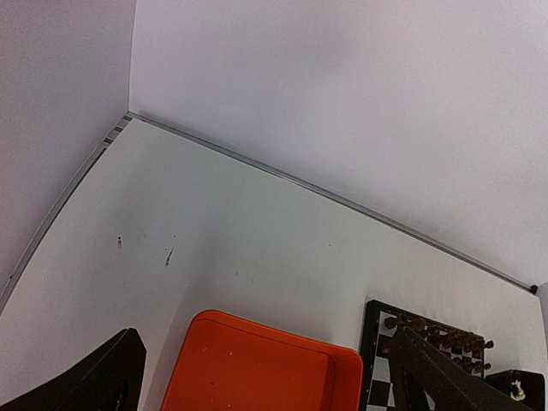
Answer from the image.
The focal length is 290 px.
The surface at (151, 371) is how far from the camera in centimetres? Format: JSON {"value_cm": 24.6}
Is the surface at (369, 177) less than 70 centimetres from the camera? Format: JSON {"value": true}
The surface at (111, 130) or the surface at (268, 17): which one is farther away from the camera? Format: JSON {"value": "surface at (111, 130)"}
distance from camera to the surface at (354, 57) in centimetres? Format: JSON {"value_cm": 31.4}
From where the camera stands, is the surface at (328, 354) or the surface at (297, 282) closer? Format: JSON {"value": "surface at (328, 354)"}
